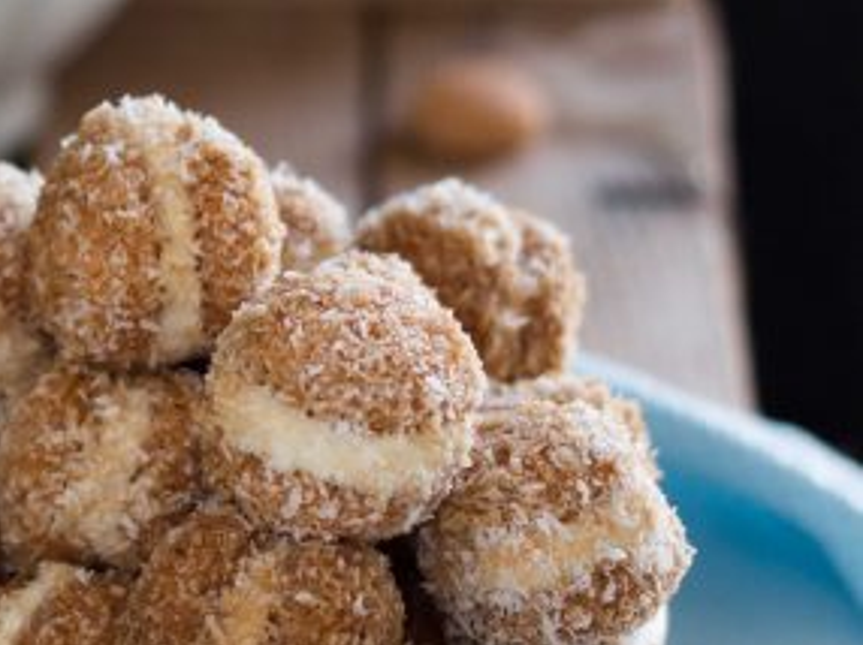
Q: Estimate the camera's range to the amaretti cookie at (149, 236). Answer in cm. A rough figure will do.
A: Relative to the camera, the amaretti cookie at (149, 236) sits at a depth of 48 cm.
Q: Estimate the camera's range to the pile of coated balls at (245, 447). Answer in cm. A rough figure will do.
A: Relative to the camera, the pile of coated balls at (245, 447) sits at a depth of 46 cm.
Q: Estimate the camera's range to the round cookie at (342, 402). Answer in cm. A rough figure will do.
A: Relative to the camera, the round cookie at (342, 402) sits at a depth of 46 cm.
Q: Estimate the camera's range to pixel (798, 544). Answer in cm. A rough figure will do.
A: Relative to the camera, pixel (798, 544) sits at a depth of 58 cm.
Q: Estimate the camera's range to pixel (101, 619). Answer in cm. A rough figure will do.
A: Relative to the camera, pixel (101, 619) sits at a depth of 47 cm.
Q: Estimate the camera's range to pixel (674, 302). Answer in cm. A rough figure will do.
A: Relative to the camera, pixel (674, 302) sits at a depth of 74 cm.
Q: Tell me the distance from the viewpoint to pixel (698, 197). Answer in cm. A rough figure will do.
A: The estimated depth of pixel (698, 197) from the camera is 80 cm.
